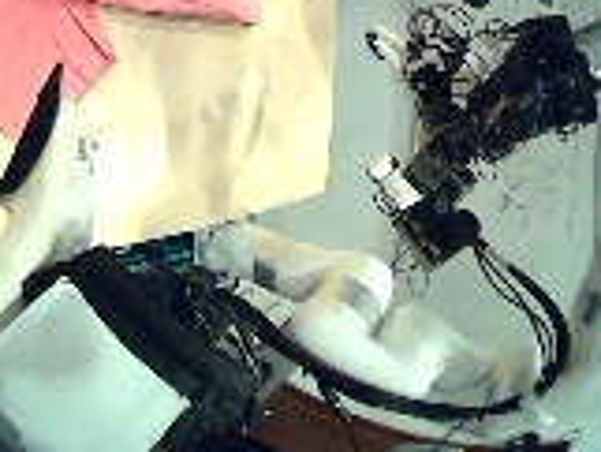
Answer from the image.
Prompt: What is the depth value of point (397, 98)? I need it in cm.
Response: 104.2 cm

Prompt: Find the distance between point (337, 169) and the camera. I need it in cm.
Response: 124.5 cm

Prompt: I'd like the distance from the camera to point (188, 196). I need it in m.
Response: 0.412 m

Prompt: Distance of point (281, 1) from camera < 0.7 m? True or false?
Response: True

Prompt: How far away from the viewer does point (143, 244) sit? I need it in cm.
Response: 43.6 cm

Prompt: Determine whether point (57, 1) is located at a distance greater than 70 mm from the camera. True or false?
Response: True

